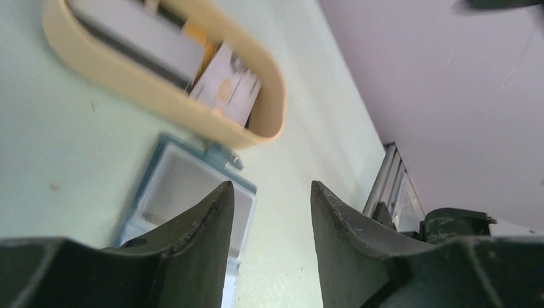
Question: distance the spot at pixel <416, 14> and the spot at pixel <496, 24>
Give it in centimetres. Answer in a sentence.
Answer: That's roughly 12.8 centimetres.

Question: Camera-to-spot at pixel <500, 163> range (centimetres)? Tell me briefly.
Answer: Roughly 57.3 centimetres from the viewpoint.

Question: distance camera the spot at pixel <416, 14>
Give it in centimetres. Answer in a sentence.
Answer: I'd estimate 52.1 centimetres.

